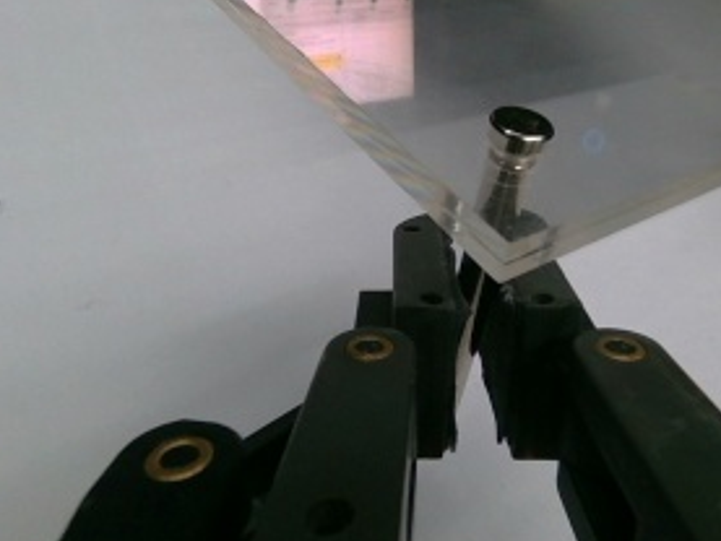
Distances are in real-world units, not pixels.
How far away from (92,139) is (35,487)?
0.090 meters

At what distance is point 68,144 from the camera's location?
0.156m

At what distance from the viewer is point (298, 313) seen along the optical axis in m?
0.142

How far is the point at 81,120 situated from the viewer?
0.161 meters

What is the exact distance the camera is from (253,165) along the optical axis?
166 mm

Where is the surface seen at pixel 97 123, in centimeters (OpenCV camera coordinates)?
(-7.1, -4.0, 16.2)

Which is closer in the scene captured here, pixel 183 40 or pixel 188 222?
pixel 188 222

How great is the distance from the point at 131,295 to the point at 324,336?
0.148 ft

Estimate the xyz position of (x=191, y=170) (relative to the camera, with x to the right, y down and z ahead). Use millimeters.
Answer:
(-46, -28, 160)

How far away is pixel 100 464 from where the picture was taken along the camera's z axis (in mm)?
115

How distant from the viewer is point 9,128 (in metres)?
0.154

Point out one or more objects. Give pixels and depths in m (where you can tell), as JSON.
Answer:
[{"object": "panel", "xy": [654, 107]}, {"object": "metal standoff pin", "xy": [511, 167], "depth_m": 0.086}]

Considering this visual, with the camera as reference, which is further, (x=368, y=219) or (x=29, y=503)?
(x=368, y=219)

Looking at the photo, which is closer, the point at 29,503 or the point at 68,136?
the point at 29,503

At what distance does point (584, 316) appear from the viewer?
7.8 cm

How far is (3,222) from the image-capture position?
0.139m

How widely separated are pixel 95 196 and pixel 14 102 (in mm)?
38

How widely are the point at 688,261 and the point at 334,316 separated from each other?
5.06 inches
